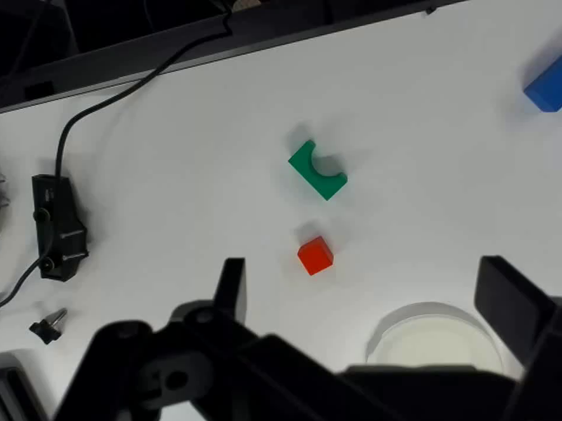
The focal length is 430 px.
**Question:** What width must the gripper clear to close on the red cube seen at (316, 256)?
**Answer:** 35 millimetres

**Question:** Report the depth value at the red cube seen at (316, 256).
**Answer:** 474 millimetres

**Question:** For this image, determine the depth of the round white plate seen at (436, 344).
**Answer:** 499 millimetres

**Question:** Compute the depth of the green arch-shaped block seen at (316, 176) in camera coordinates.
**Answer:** 456 millimetres

